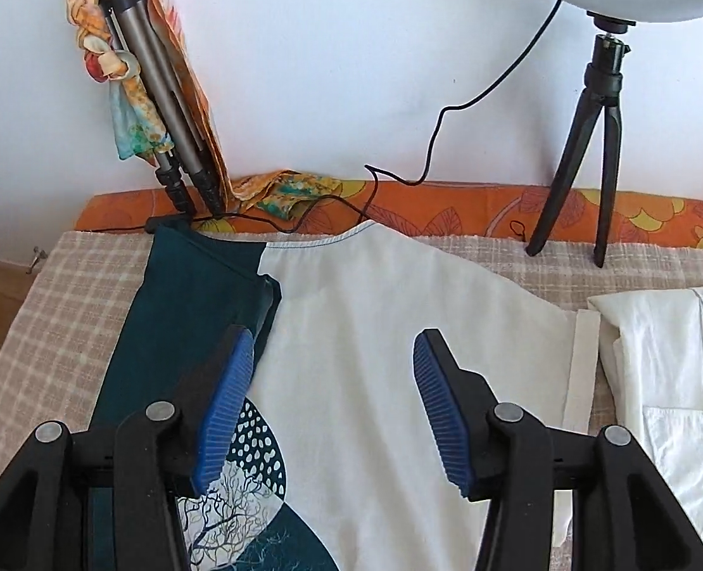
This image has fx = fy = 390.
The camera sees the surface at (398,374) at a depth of 0.30 m.
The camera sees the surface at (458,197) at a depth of 0.40 m.
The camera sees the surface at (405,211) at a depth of 0.40 m.
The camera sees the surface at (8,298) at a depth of 0.95 m.
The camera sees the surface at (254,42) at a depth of 0.30 m.
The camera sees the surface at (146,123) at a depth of 0.31 m.
